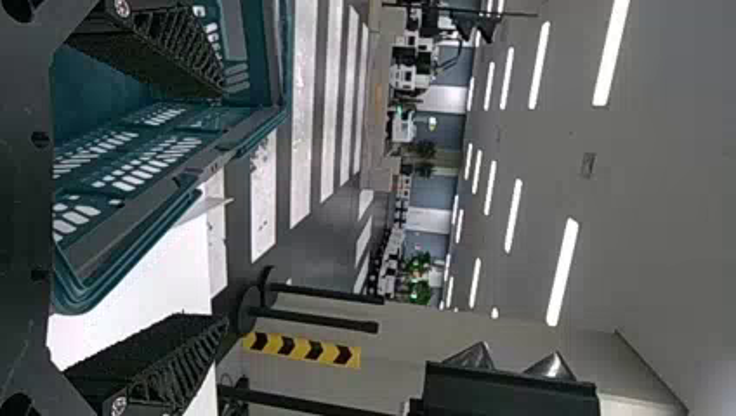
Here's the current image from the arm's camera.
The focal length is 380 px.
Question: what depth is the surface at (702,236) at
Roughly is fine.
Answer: Around 216 cm

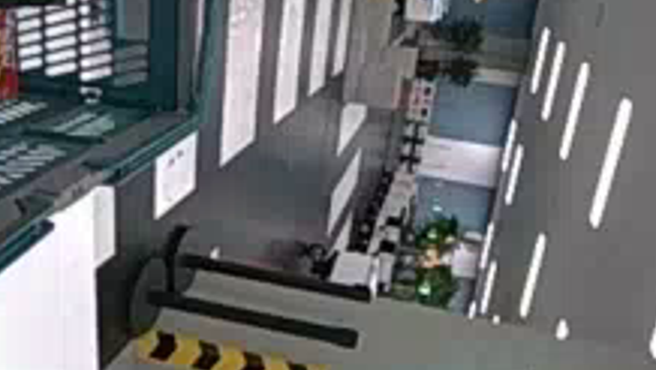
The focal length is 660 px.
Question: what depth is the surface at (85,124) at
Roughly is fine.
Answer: Around 41 cm

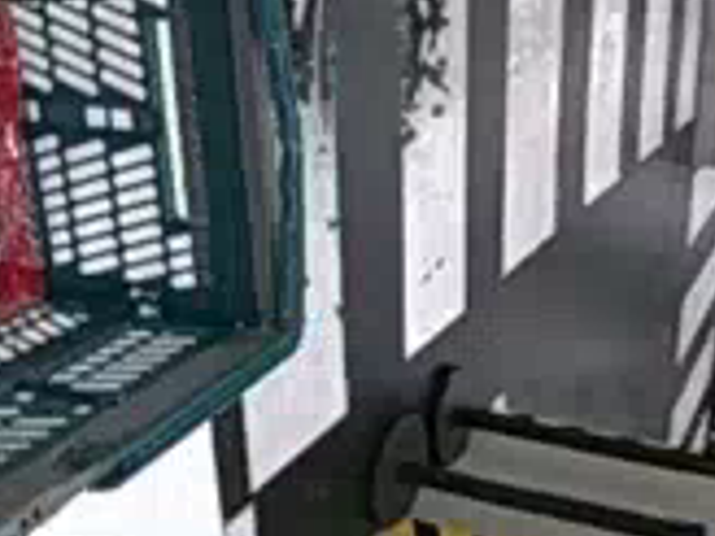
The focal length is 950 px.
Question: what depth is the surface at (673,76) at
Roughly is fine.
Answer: Around 527 cm

